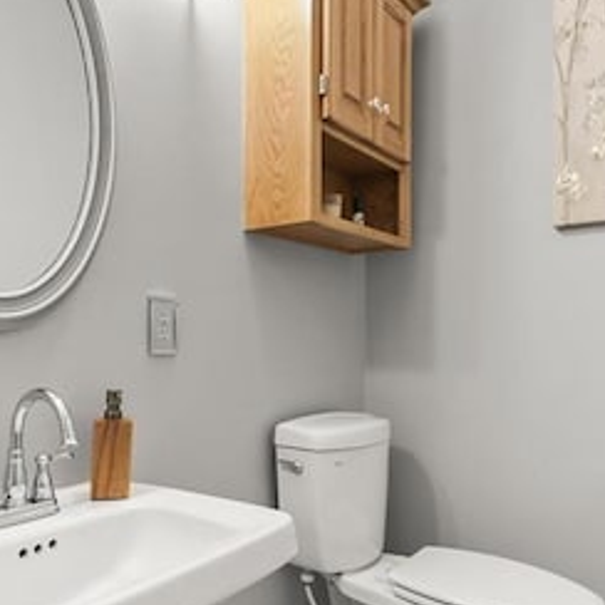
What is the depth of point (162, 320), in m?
1.280
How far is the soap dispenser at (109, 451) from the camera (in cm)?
106.5
